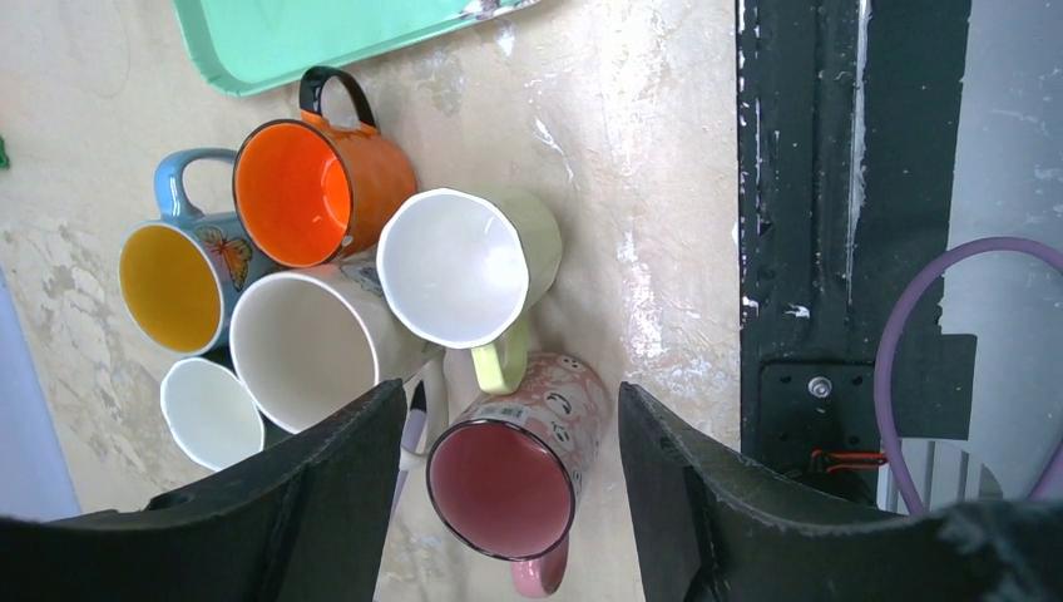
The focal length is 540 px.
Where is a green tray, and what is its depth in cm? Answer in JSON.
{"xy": [256, 40], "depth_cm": 39.3}
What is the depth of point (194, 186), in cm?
44.4
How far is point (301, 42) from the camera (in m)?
0.382
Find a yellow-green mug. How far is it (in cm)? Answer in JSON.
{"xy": [470, 243], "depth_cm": 29.1}
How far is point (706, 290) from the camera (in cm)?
34.9
